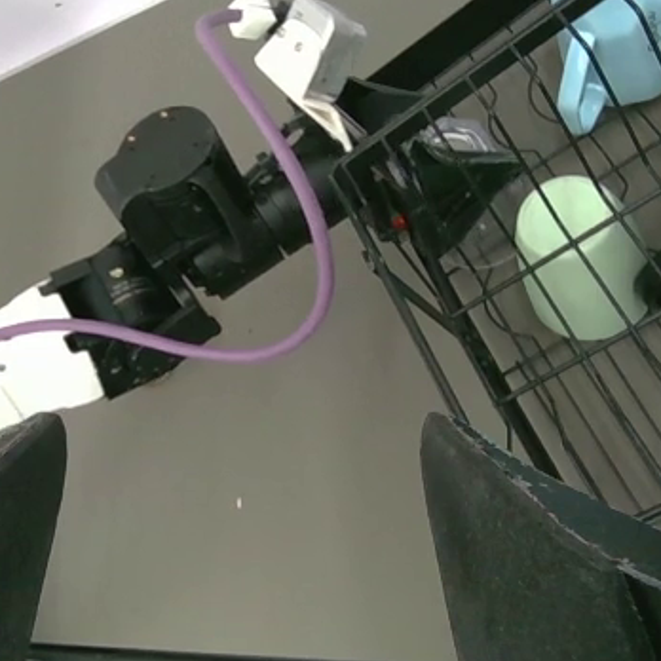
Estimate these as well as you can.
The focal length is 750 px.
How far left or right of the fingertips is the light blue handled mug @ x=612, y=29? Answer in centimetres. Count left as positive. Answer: -22.2
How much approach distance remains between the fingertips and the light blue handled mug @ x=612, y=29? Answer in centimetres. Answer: 35.1
